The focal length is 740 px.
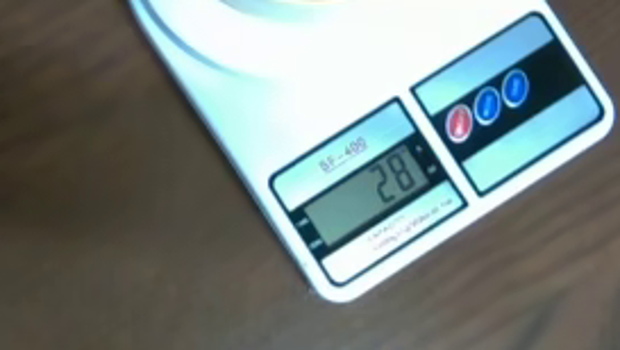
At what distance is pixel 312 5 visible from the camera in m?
0.27

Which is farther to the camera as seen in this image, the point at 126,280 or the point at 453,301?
the point at 453,301

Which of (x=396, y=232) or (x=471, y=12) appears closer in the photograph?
(x=396, y=232)

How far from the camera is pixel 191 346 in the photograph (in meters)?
0.31

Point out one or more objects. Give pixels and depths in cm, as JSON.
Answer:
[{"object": "display", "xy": [380, 187], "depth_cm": 32.3}]

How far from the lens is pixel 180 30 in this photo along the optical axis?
0.31 meters

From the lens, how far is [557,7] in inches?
14.86

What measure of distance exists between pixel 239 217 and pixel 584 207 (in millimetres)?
151

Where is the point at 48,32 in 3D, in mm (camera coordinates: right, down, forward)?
(-122, -68, 337)

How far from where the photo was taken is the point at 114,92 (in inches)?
13.17

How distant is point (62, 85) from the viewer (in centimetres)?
33.2

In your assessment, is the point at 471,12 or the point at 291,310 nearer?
the point at 291,310

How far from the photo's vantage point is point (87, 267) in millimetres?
312

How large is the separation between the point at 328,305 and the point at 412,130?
3.24 inches

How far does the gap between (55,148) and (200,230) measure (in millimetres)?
76

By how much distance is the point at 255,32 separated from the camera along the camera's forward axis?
310 millimetres

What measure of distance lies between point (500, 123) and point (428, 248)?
0.206 feet

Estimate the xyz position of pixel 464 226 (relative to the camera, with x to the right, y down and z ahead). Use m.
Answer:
(0.065, 0.023, 0.343)
